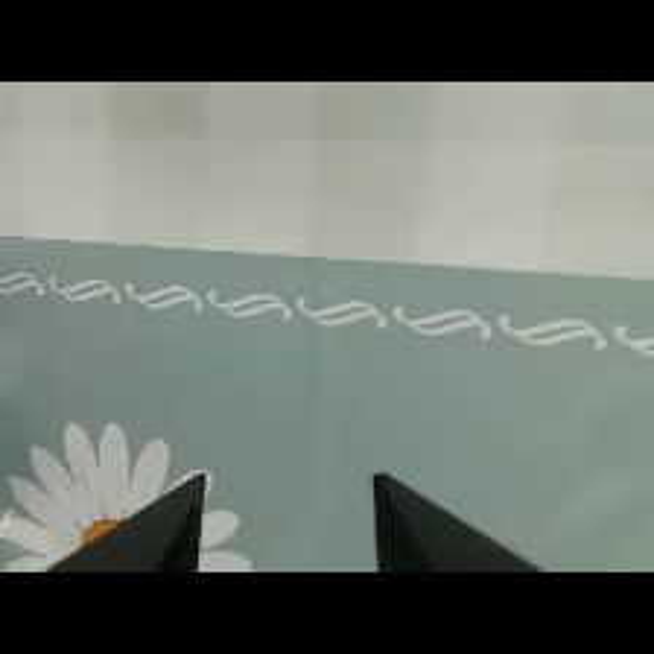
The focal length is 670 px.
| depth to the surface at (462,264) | 226 millimetres |
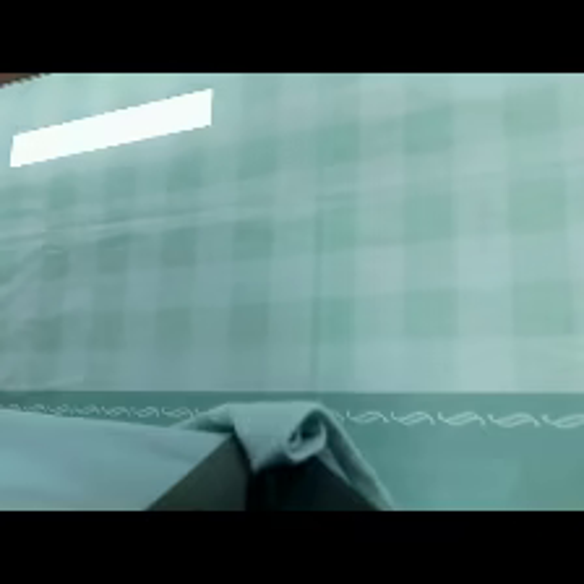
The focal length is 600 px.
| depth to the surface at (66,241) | 644 millimetres |
